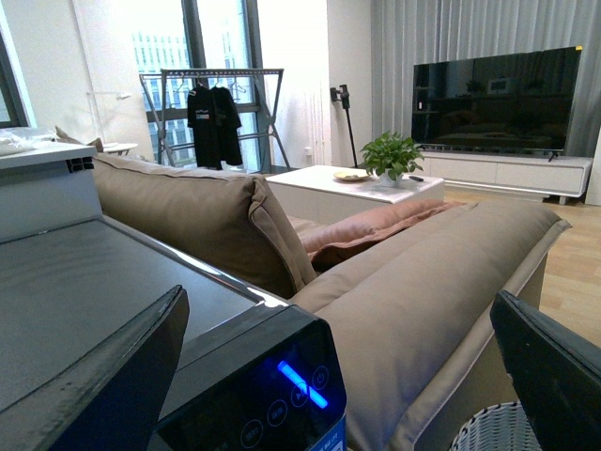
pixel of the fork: can't see any fork
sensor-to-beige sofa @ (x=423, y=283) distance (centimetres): 64
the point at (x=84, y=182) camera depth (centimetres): 66
